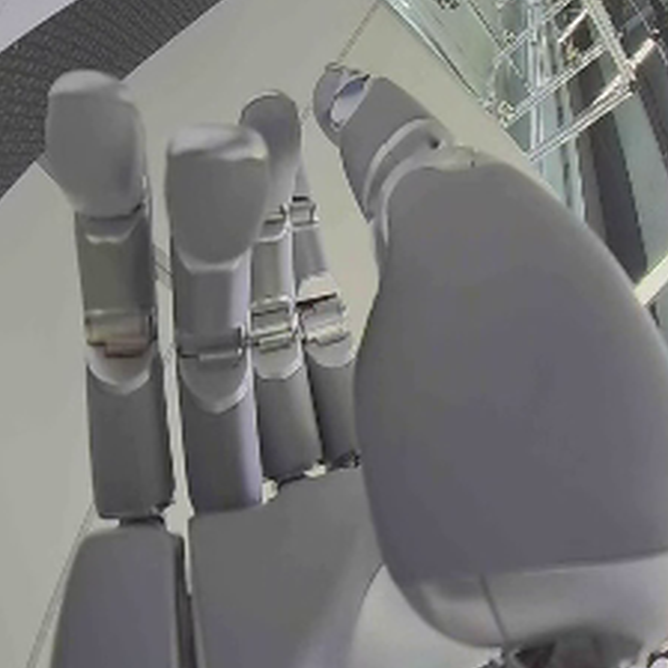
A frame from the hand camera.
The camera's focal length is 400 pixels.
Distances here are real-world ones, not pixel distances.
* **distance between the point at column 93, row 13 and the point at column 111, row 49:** 6.6 cm
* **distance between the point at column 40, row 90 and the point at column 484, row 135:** 106.7 cm
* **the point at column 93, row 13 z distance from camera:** 22.6 cm
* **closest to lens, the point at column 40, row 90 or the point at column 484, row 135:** the point at column 40, row 90
